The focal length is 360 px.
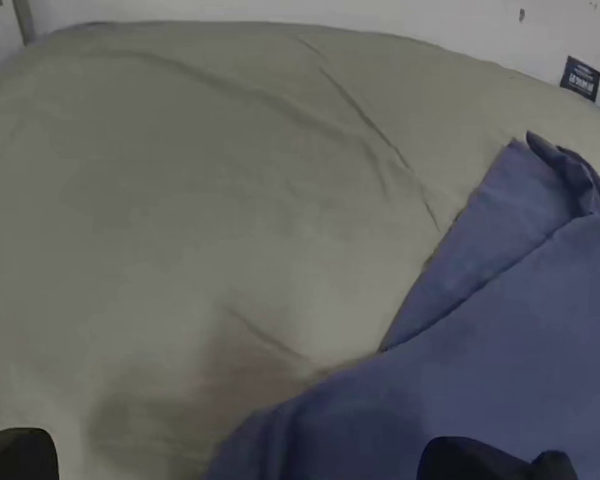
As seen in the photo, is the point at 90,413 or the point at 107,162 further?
the point at 107,162

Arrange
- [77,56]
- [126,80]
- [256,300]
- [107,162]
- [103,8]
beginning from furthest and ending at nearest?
[103,8] > [77,56] > [126,80] > [107,162] > [256,300]

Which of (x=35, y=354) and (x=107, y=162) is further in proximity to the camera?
(x=107, y=162)

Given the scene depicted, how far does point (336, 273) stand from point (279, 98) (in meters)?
0.274

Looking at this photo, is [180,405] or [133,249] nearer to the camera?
[180,405]

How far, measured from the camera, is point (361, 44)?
0.738m

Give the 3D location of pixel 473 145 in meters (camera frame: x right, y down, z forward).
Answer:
(0.219, -0.120, 0.411)

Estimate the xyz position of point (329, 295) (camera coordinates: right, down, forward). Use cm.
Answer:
(1.9, 3.5, 22.4)

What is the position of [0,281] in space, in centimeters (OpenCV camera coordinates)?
(-22.3, 2.6, 20.1)

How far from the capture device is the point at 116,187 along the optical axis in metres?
0.278

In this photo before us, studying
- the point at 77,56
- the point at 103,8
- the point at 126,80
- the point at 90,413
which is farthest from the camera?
the point at 103,8

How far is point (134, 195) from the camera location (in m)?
0.273

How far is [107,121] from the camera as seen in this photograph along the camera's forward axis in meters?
0.361

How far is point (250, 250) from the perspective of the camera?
0.244 m

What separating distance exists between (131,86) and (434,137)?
1.319 ft

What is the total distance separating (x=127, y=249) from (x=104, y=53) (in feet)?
1.886

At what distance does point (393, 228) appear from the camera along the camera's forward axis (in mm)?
275

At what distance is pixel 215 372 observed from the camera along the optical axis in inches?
7.14

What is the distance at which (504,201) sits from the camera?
31.9cm

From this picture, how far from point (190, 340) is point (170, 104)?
314 millimetres

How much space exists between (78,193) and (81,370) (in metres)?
0.171

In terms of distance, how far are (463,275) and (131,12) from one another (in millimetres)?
1167

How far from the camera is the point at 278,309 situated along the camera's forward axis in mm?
213
